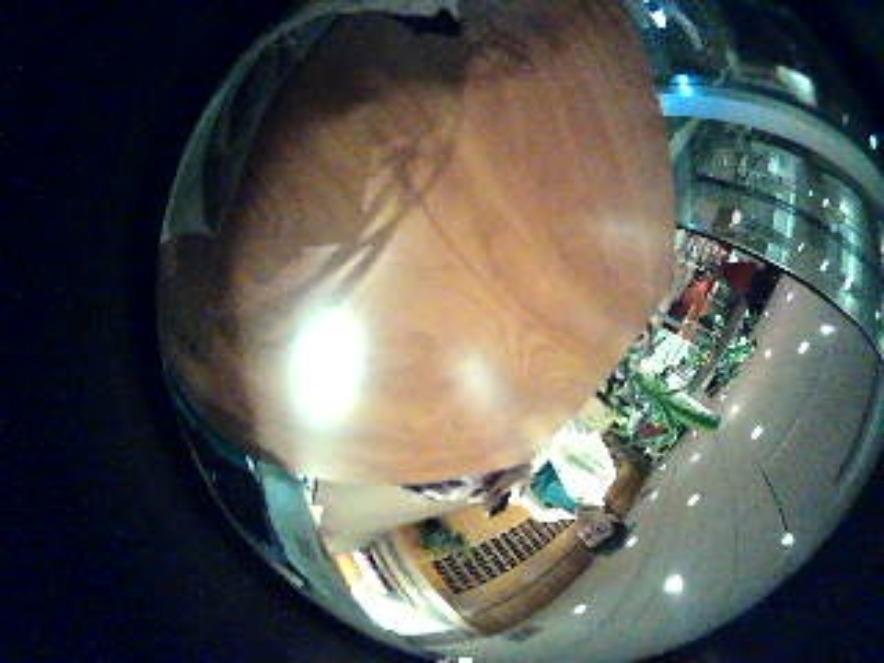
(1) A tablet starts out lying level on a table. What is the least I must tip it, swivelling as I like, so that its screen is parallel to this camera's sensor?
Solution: 39°.
